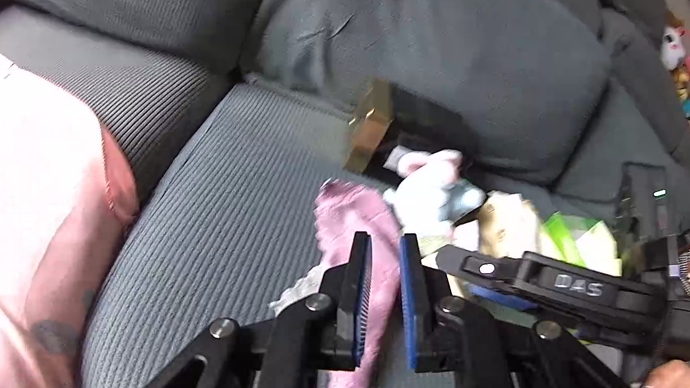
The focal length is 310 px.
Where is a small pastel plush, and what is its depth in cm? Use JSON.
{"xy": [430, 199], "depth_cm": 34.0}
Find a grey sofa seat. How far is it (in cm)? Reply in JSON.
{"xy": [224, 234], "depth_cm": 25.8}
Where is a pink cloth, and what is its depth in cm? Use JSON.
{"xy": [348, 208], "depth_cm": 34.6}
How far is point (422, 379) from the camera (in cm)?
23.5
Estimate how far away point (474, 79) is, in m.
0.482
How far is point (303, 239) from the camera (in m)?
0.298
